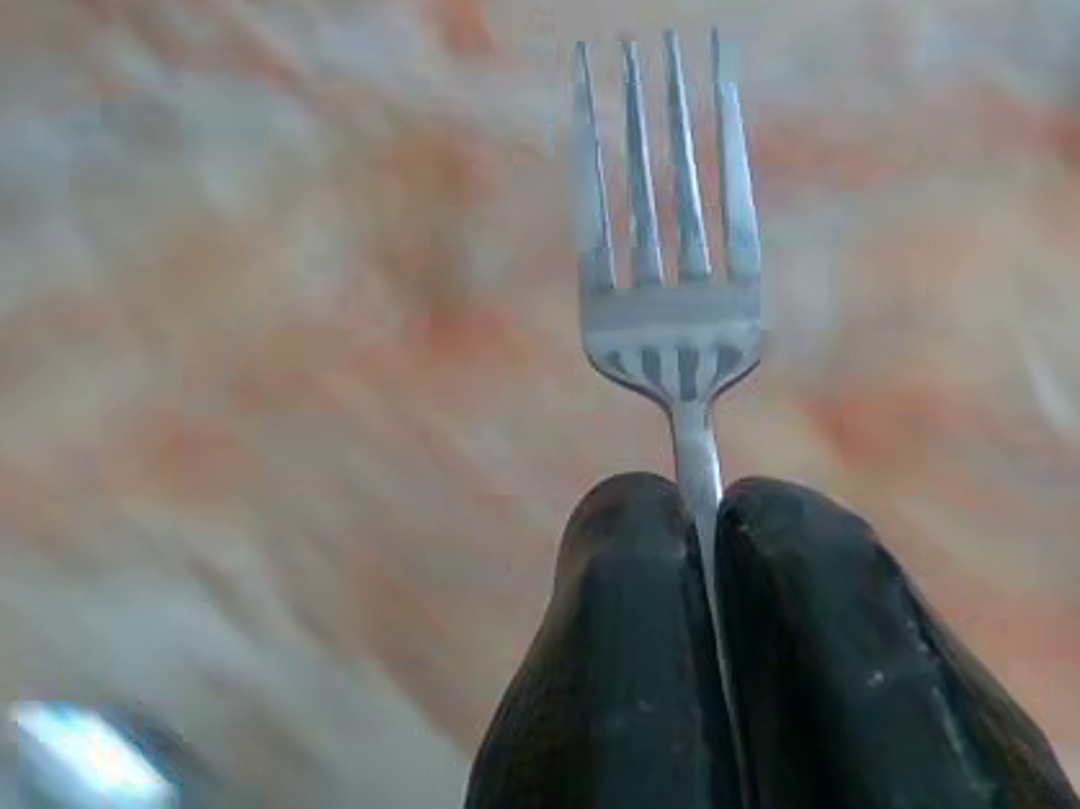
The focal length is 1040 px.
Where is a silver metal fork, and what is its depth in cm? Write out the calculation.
Position in the image: (679, 338)
Opposite edges: (581, 326), (758, 317)
Span in the image = √((758 - 581)² + (326 - 317)²) = 177 px
True span ≈ 2.2 cm
Distance from the camera = focal length · true span / span in the image = 1040 · 2.2 / 177 = 12.9 cm
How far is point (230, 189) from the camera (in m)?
0.36
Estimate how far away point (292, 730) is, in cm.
18.2
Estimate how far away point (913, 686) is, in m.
0.06
